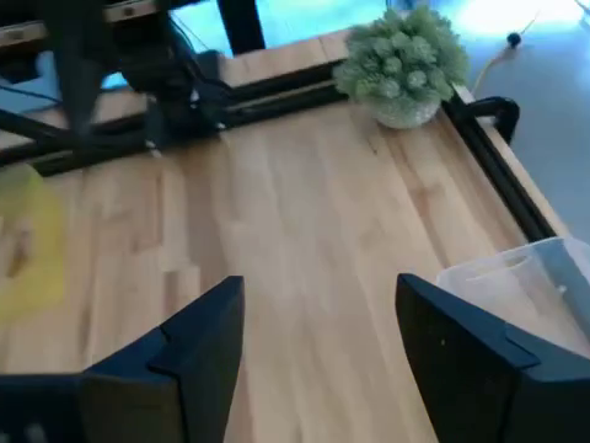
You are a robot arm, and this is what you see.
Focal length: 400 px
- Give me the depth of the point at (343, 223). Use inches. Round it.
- approx. 19in
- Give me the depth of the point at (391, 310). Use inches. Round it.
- approx. 16in
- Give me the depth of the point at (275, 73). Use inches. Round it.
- approx. 26in
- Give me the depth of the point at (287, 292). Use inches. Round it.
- approx. 17in
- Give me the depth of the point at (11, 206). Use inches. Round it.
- approx. 21in
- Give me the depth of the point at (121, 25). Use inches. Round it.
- approx. 9in
